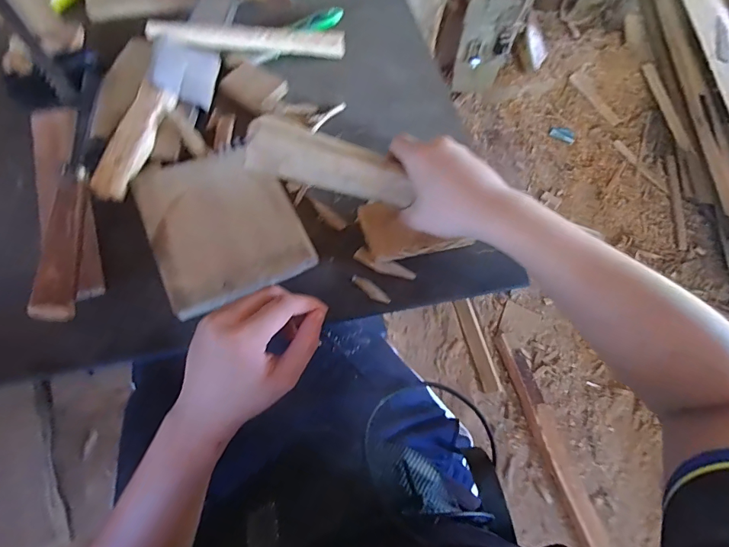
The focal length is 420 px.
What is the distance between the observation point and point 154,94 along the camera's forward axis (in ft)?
1.685

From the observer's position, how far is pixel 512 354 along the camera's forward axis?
1148 millimetres

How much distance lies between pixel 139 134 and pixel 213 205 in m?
0.133

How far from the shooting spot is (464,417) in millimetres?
1085

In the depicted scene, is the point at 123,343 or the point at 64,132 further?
the point at 64,132

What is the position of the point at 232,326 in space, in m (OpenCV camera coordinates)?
(-0.099, 0.041, 0.327)

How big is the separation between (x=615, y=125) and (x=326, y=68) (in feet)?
4.683

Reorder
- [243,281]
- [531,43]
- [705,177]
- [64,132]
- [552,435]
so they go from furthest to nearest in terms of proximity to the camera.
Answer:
1. [531,43]
2. [705,177]
3. [552,435]
4. [64,132]
5. [243,281]

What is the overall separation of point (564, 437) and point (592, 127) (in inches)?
45.22

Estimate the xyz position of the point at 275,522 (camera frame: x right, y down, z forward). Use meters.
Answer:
(-0.078, 0.222, 0.374)

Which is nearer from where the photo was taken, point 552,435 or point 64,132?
point 64,132

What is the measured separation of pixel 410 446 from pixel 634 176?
1.464 metres

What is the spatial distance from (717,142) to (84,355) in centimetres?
181.2

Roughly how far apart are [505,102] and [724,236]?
868 millimetres

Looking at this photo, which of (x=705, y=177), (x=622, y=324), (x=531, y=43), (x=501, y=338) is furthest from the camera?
(x=531, y=43)

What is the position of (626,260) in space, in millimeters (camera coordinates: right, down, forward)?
(204, -10, 322)

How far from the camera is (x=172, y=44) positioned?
1.776ft

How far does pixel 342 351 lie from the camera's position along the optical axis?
21.84 inches

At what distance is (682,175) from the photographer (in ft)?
4.794

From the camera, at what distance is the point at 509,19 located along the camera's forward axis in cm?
131.1

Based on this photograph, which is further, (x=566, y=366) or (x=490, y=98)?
(x=490, y=98)

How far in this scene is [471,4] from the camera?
1.269m

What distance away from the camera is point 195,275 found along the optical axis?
0.427 metres
